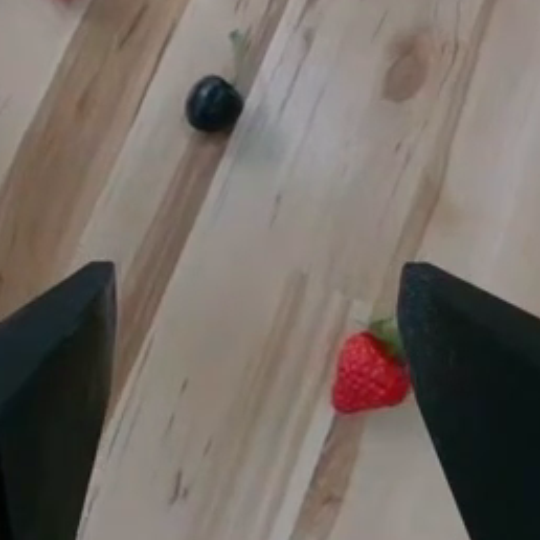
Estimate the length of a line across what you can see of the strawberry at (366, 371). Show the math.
Physical size: about 3.0 cm
Endpoints: (360, 331), (373, 407)
Size in pixels = sqrt((373 - 360)^2 + (407 - 331)^2) = 77 px
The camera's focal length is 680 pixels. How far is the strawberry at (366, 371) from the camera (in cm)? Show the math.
Depth = focal length * physical size / size in pixels = 680 * 3.0 / 77 = 26.5 cm
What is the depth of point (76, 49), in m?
0.324
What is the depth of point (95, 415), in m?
0.091
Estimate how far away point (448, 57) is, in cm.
32.7
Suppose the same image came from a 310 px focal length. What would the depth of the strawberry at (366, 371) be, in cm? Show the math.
Depth = focal length * physical size / size in pixels = 310 * 3.0 / 77 = 12.1 cm
